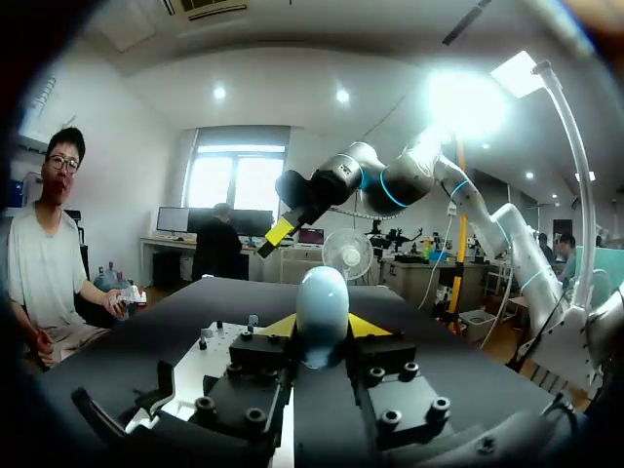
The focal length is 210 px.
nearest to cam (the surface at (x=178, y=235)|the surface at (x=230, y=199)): The surface at (x=178, y=235)
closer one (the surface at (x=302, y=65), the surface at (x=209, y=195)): The surface at (x=302, y=65)
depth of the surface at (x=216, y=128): 8.6 ft
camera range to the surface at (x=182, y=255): 7.9 ft
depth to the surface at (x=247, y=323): 1.2 ft
